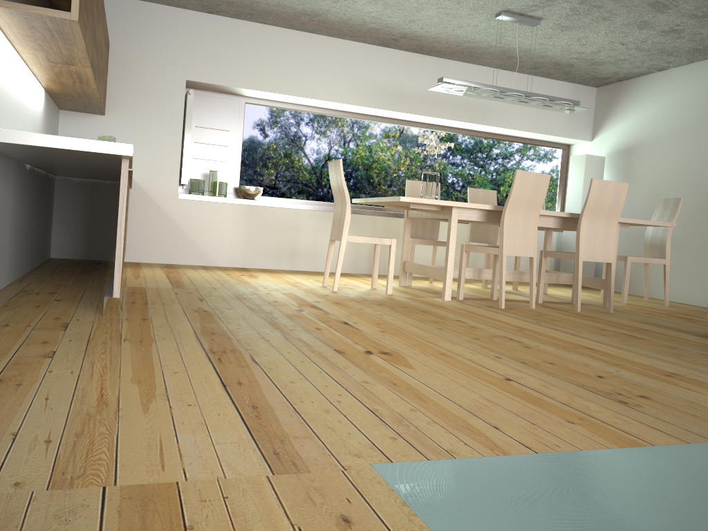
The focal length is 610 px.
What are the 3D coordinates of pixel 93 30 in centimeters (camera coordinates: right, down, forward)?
(-158, -131, 371)

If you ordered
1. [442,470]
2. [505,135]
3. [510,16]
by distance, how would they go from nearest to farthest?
[442,470] → [510,16] → [505,135]

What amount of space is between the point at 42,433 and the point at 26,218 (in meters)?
3.24

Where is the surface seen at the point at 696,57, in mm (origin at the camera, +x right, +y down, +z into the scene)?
(3389, -1880, 6062)

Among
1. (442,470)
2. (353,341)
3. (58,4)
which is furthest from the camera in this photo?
(58,4)

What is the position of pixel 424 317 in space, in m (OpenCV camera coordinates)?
(0.43, 0.42, 3.72)

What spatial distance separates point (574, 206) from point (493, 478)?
637 centimetres

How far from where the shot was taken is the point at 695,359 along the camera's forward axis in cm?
301

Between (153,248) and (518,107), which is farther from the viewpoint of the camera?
(518,107)

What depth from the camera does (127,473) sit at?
1.20 metres

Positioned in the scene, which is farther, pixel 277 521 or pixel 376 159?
pixel 376 159

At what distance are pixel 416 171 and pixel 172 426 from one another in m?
6.05

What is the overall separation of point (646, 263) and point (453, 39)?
291 cm

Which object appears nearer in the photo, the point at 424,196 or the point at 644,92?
the point at 424,196

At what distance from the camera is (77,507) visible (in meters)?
1.05

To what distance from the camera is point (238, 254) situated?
6.18 metres

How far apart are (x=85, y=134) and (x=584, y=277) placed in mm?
4712

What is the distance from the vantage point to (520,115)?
7.21 meters

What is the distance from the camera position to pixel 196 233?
602 centimetres

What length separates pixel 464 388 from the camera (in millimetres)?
2084

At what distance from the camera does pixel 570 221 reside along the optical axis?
5.00m

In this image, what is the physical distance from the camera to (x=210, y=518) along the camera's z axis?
1055 millimetres

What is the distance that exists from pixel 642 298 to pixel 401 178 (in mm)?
2918
